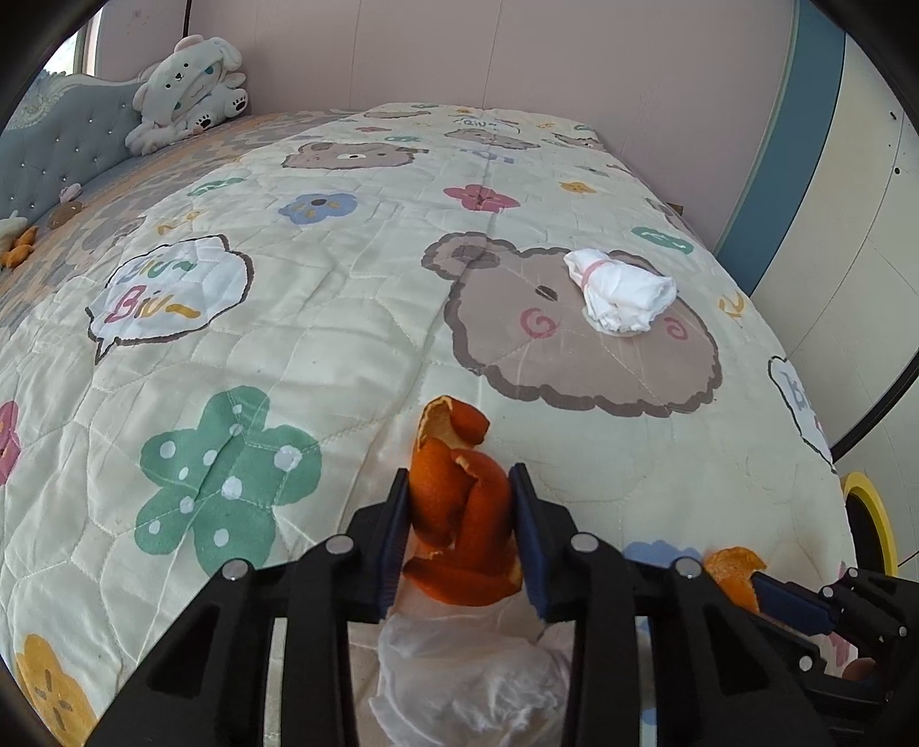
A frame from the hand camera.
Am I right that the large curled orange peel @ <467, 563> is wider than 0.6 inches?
yes
